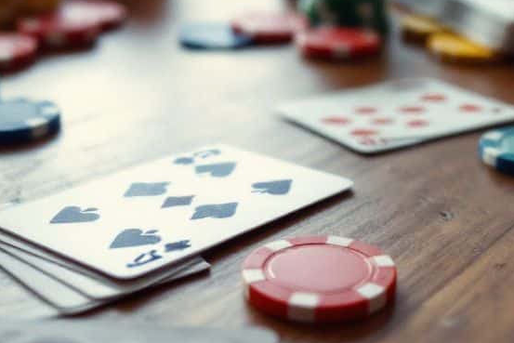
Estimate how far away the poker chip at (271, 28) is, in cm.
52.4
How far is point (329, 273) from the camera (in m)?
0.297
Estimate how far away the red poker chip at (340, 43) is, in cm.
49.5
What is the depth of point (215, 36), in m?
0.517
